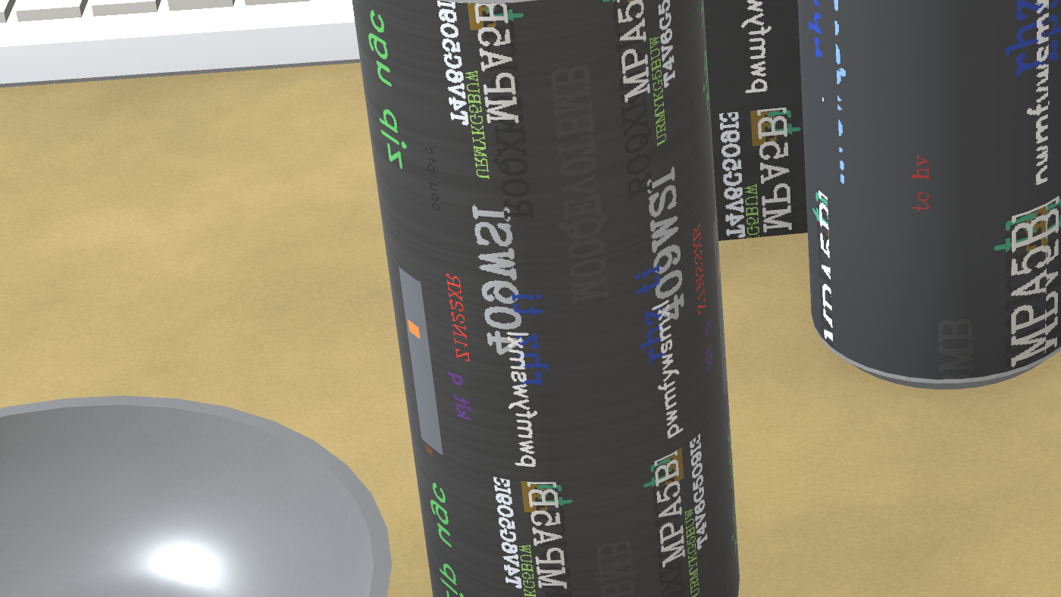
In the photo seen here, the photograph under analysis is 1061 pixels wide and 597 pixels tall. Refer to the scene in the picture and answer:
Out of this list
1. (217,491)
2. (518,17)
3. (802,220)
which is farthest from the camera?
(802,220)

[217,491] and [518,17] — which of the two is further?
[217,491]

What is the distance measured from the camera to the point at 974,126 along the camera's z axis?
49.0 cm

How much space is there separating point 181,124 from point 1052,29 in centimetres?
24.1

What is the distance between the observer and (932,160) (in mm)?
494

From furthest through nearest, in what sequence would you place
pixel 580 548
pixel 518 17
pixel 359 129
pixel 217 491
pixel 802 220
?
pixel 359 129 → pixel 802 220 → pixel 217 491 → pixel 580 548 → pixel 518 17

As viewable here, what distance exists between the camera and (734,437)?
517 mm

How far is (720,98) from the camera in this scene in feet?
1.845

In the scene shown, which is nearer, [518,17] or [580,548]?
[518,17]

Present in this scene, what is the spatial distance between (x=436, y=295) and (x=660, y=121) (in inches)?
1.77

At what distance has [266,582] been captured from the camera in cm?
47.3

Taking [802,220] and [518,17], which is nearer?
[518,17]

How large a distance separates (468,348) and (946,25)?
0.381 ft

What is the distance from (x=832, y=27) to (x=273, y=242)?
157mm

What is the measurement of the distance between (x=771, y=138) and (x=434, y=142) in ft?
0.579

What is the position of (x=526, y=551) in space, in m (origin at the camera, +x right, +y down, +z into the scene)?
(-0.001, 0.041, 0.438)

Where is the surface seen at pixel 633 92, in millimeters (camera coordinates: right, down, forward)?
(15, -30, 399)

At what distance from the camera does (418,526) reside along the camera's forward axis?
50.2 cm

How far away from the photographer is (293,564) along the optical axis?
471 millimetres

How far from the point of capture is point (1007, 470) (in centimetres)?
50.0

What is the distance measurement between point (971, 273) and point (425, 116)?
0.473ft

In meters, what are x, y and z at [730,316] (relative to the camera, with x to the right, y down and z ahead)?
(0.041, 0.004, 0.554)

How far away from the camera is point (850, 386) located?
1.734ft
